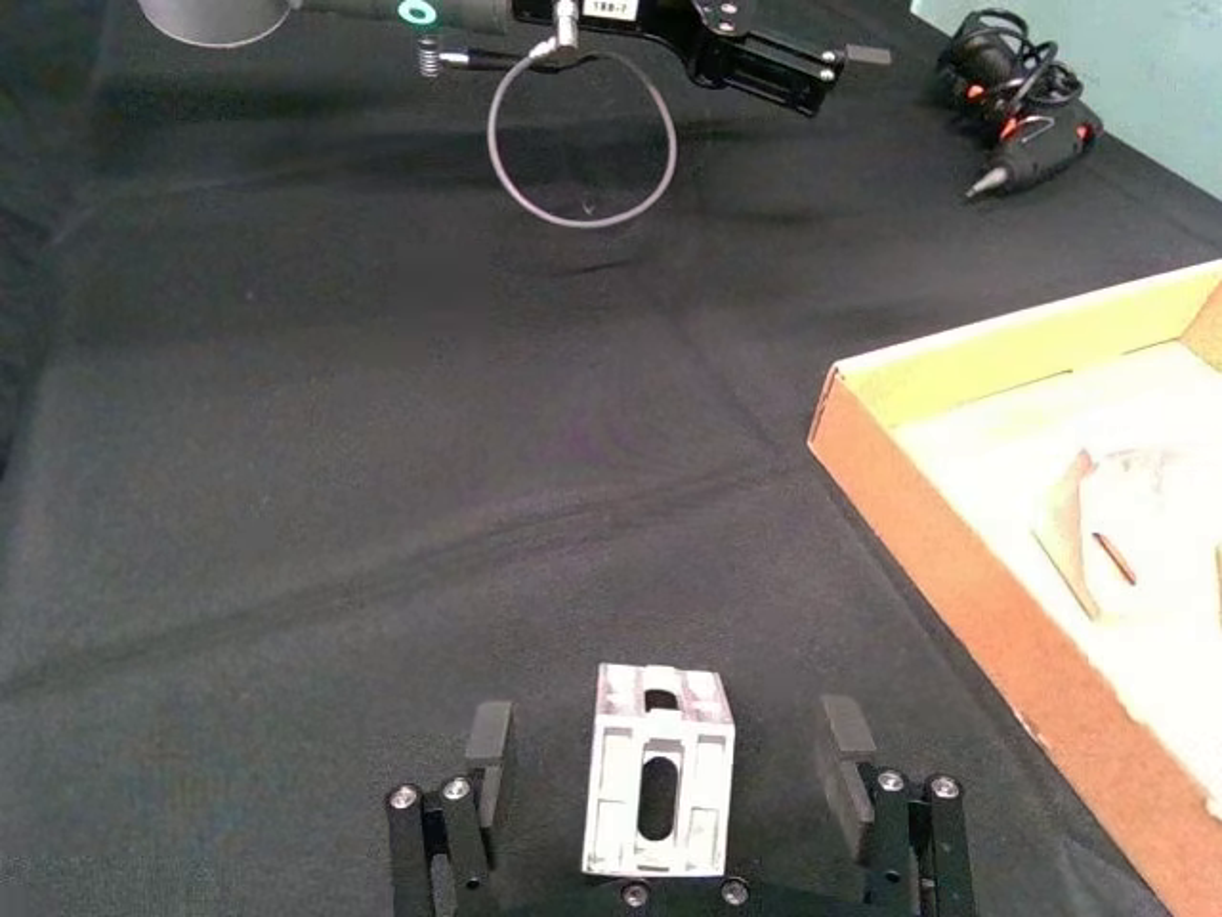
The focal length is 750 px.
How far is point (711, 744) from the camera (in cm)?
17.9
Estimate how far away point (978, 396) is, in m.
0.301
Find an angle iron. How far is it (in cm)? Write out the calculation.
Pixel: (659, 803)
Edge pixels: (590, 767), (730, 779)
Size in pixels = √((730 - 590)² + (779 - 767)²) = 141 px
Actual size ≈ 3.4 cm
Distance from the camera = focal length · actual size / size in pixels = 750 · 3.4 / 141 = 18.1 cm
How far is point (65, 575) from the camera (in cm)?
22.8
